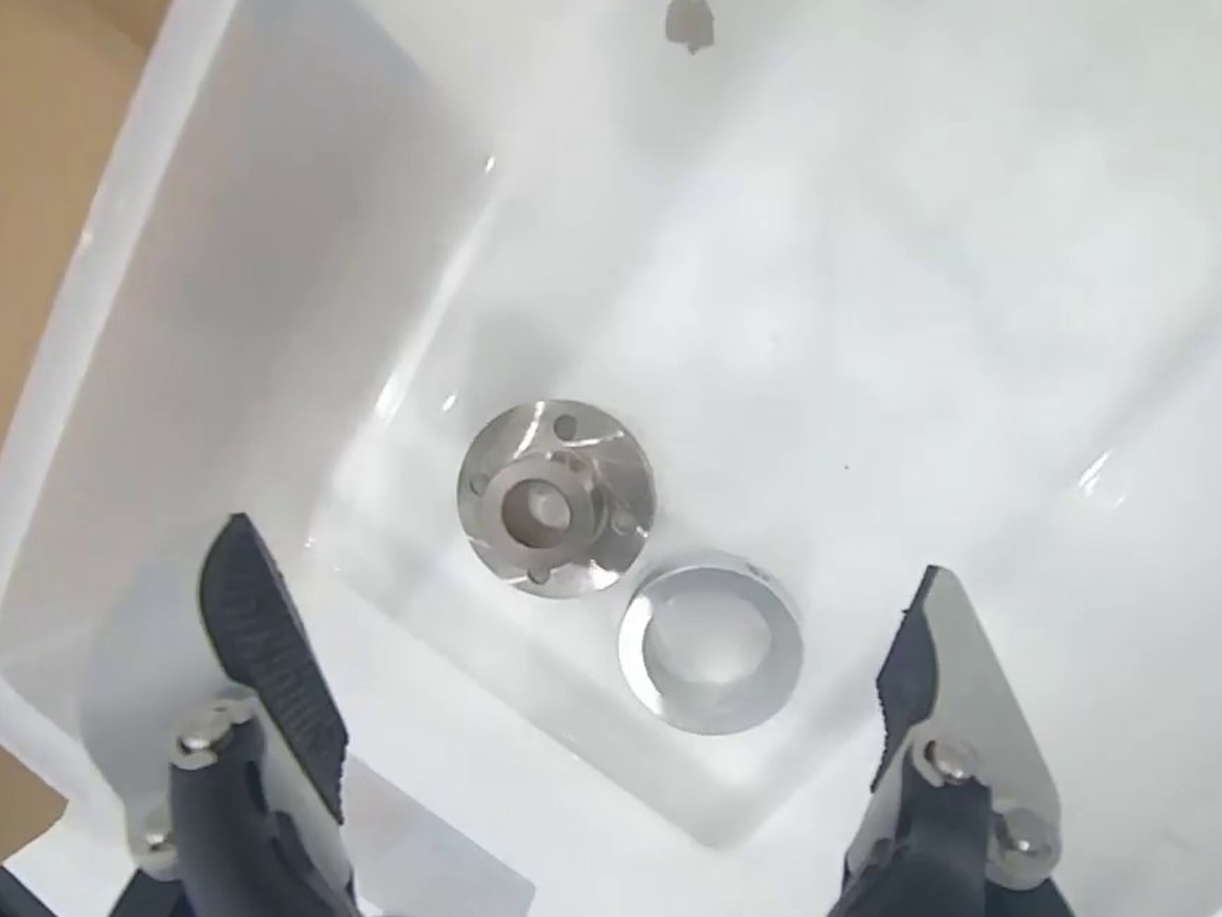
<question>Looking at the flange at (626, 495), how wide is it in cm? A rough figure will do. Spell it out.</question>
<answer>five centimetres</answer>
